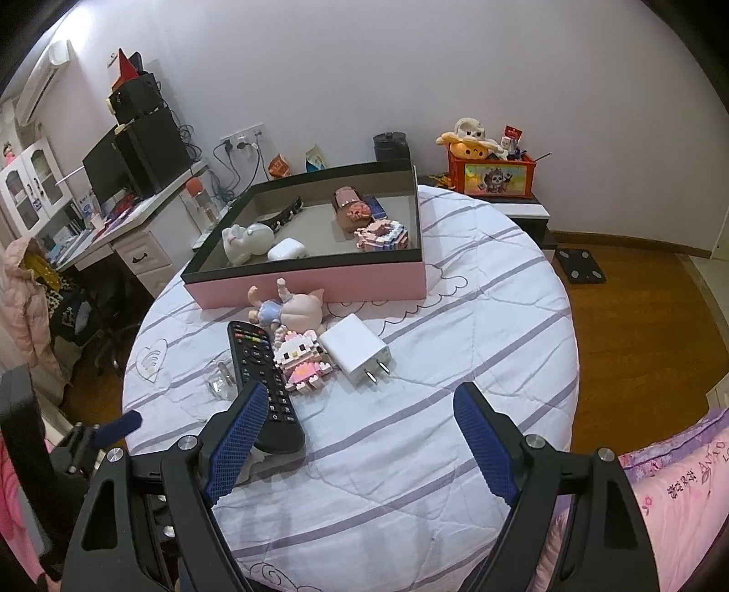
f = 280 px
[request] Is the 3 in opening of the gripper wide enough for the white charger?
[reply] yes
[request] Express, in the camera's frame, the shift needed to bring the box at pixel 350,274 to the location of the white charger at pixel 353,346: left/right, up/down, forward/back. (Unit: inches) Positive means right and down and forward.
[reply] +0.1, +2.4, -1.2
